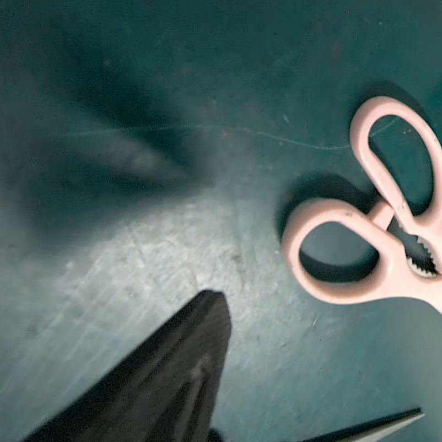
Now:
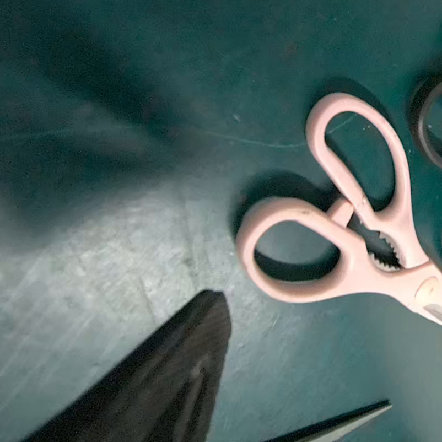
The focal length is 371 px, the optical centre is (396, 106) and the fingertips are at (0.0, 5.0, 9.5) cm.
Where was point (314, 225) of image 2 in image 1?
[356, 227]
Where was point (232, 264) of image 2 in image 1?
[276, 263]
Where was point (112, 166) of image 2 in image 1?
[175, 163]
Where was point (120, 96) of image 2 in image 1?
[182, 97]
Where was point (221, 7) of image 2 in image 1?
[275, 12]
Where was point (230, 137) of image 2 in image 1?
[279, 138]
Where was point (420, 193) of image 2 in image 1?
out of view
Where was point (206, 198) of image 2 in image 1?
[255, 197]
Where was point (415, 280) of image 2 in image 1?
out of view
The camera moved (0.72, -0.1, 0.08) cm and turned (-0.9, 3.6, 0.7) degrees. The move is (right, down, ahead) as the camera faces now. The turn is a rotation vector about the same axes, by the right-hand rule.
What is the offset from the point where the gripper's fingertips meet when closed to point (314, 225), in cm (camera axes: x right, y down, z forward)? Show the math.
In image 1: (356, 227)
Lens distortion: small
Without the rotation = (356, 227) rotated by (0.9, -3.6, -0.7) degrees = (334, 222)
Disparity in x = 334 - 314 = 20 px
Pixels from centre = 334 - 396 = -62 px
Depth = (focal length * move right - pixels from centre * move ahead) / disparity = (371 * 0.72 - (-62) * 0.08) / 20 = (267.12 - (-4.96)) / 20 = 272.08 / 20 = 13.6 cm
Right of the camera ~ -3.0 cm
Down from the camera ~ 4.1 cm
Offset = (right, down, depth) - fingertips = (-3.0, 4.1, 13.6) - (0.0, 5.0, 9.5) = (-3.0, -0.9, 4.1) cm
Between the fingers? no
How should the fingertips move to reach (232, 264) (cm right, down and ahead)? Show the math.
In image 1: (276, 263)
Lens distortion: small
Without the rotation = (276, 263) rotated by (0.9, -3.6, -0.7) degrees = (253, 261)
Disparity in x = 253 - 232 = 21 px
Pixels from centre = 253 - 396 = -143 px
Depth = (focal length * move right - pixels from centre * move ahead) / disparity = (371 * 0.72 - (-143) * 0.08) / 21 = (267.12 - (-11.44)) / 21 = 278.56 / 21 = 13.3 cm
Right of the camera ~ -5.8 cm
Down from the camera ~ 5.3 cm
Offset = (right, down, depth) - fingertips = (-5.8, 5.3, 13.3) - (0.0, 5.0, 9.5) = (-5.8, 0.3, 3.8) cm
Between the fingers? no
